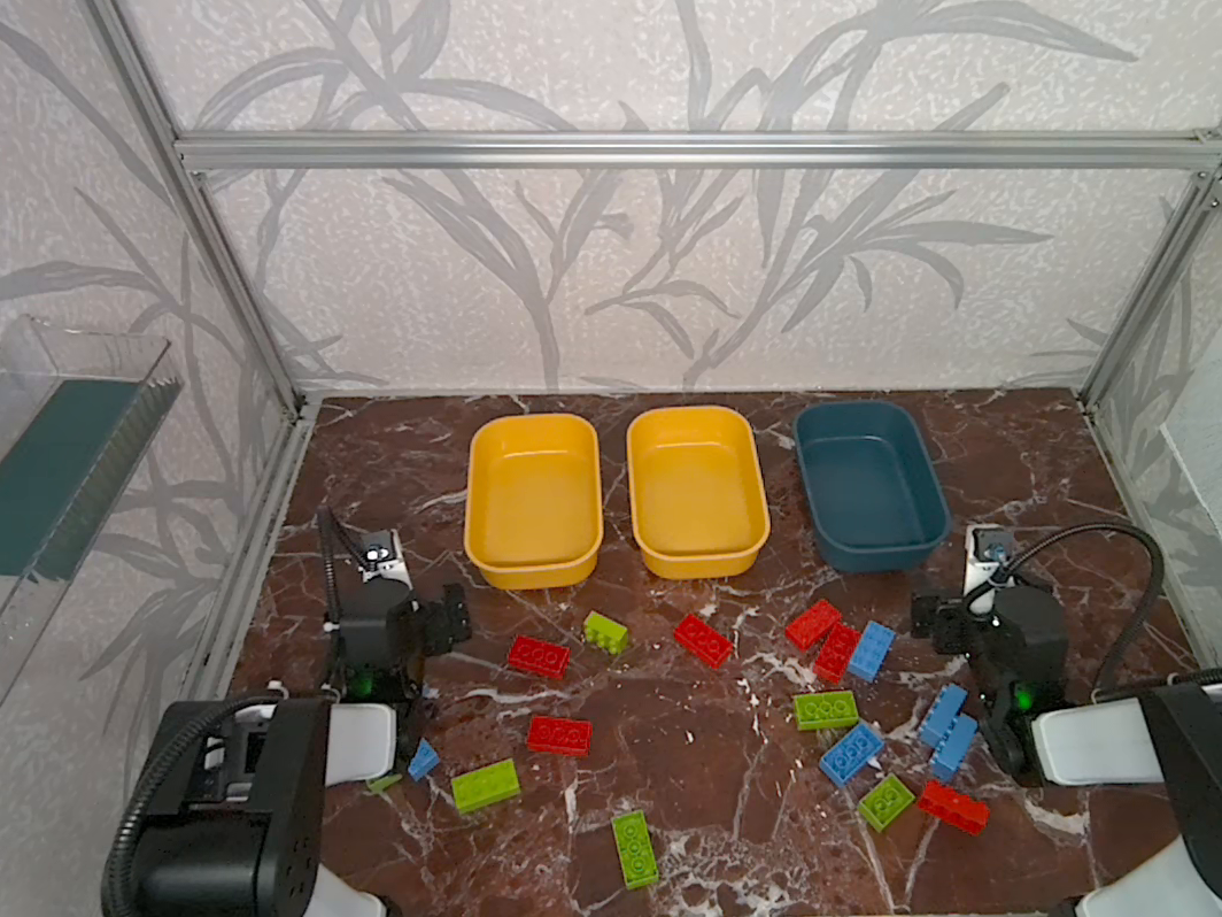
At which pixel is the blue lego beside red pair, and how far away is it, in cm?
(878, 639), 96.4 cm
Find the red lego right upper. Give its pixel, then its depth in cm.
(807, 627), 97.8 cm
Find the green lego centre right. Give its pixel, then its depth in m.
(814, 713), 0.909 m
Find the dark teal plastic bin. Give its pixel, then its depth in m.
(872, 488), 1.146 m
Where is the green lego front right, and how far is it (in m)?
(890, 800), 0.851 m
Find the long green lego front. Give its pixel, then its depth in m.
(636, 847), 0.818 m
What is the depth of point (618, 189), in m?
1.02
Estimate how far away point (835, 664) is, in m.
0.94
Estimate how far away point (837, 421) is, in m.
1.12
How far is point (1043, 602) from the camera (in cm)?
74.8
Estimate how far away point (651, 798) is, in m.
0.87
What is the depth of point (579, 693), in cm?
94.3
